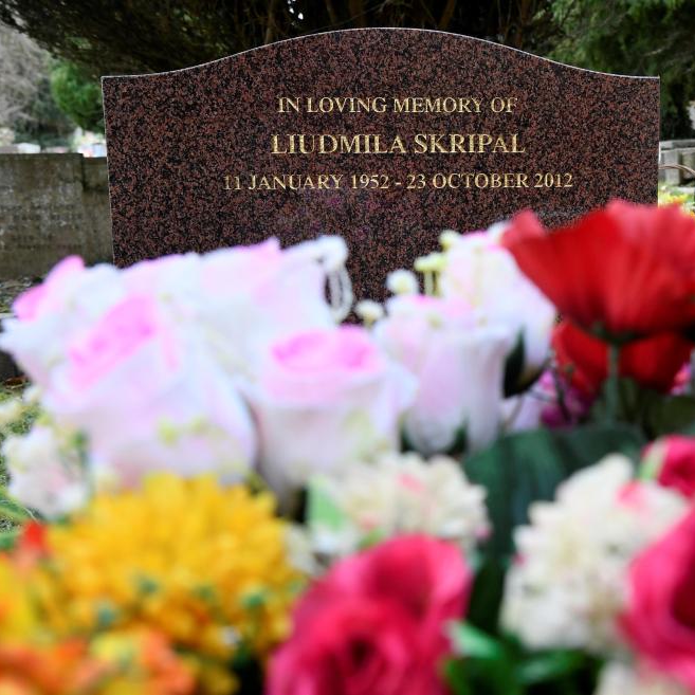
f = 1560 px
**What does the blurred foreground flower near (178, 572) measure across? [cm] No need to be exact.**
9 centimetres

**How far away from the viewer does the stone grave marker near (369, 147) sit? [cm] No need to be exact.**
164 centimetres

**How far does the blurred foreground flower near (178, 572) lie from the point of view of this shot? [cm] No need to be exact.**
52 centimetres

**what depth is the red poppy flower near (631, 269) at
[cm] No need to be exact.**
56 centimetres

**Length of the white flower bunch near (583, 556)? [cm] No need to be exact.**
7 centimetres

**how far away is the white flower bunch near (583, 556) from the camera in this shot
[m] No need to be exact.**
0.52 metres

